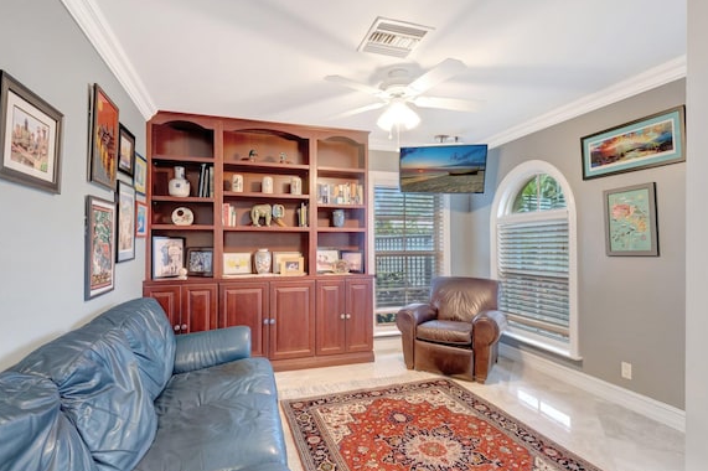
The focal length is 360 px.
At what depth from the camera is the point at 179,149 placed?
3771 mm

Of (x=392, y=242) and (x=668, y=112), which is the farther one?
(x=392, y=242)

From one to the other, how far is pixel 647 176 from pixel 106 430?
3668 millimetres

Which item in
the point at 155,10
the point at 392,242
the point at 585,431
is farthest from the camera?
the point at 392,242

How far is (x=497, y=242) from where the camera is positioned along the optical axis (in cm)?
436

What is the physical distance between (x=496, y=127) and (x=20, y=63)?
12.8 feet

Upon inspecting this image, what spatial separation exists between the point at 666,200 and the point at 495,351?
1.84m

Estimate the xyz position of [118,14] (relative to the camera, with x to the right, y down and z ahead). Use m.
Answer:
(-1.28, -1.20, 1.97)

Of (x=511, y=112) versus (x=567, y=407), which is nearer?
(x=567, y=407)

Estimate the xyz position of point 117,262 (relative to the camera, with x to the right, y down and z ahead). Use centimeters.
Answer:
(-165, 19, 250)

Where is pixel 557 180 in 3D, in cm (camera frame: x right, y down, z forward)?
(199, -54, 359)

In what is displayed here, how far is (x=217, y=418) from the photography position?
1.71 metres

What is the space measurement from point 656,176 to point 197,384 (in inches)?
137

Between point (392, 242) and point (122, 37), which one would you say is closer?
point (122, 37)

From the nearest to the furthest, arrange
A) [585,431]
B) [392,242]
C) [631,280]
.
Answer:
[585,431] < [631,280] < [392,242]

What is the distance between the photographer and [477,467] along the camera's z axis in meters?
2.07

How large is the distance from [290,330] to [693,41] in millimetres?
3485

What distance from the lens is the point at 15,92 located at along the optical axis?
1.32 metres

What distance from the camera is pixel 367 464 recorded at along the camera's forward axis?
2.11 metres

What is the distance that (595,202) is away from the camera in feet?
10.5

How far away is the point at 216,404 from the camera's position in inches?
73.7

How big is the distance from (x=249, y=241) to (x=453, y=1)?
299 cm

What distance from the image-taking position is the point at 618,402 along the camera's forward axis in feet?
9.66
